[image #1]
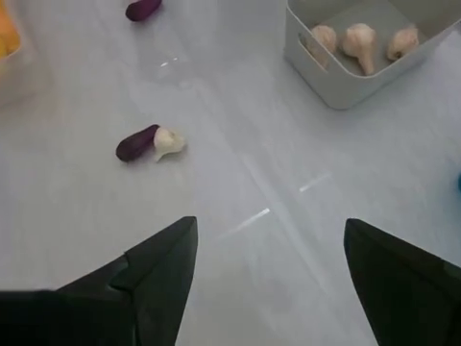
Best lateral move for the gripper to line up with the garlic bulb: right.
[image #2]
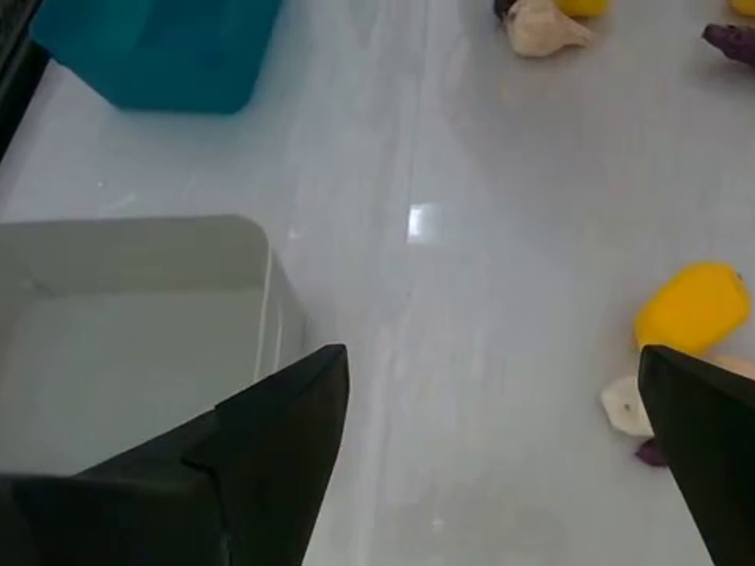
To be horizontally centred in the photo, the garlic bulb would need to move left.
